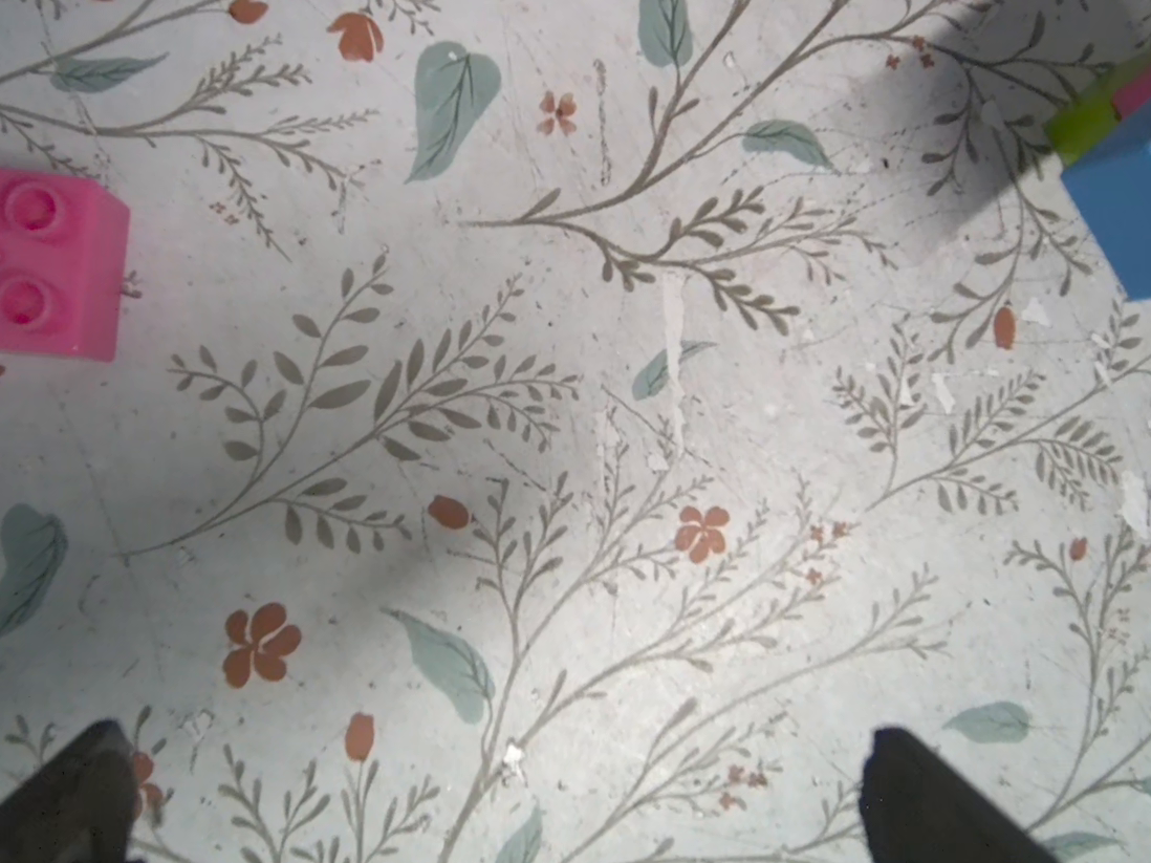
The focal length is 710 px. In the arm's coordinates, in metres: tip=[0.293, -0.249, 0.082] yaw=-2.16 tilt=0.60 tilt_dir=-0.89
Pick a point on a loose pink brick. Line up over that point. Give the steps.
Loose pink brick: pixel (9, 263)
Where the gripper would land: (461, 634)
Gap right in the picture ≈ -0.087 m
Gap up in the picture ≈ 0.071 m
Picture right, in the arm's axes = (cos(yaw), sin(yaw)) = (cos(-2.16), sin(-2.16)) = (-0.556, -0.831)
Picture up, in the arm's axes = (-sin(yaw), cos(yaw)) = (0.831, -0.556)
Move = gap right × picture right + gap up × picture up = -0.087 × (-0.556, -0.831) + 0.071 × (0.831, -0.556) = (0.107, 0.033) m
Goal = tip + move = (0.293, -0.249) + (0.107, 0.033) = (0.400, -0.216) m
Length of the move = √(0.107² + 0.033²) = 0.112 m
Lined up before moving (within 0.02 m)? 0.112 ≥ 0.02, so no
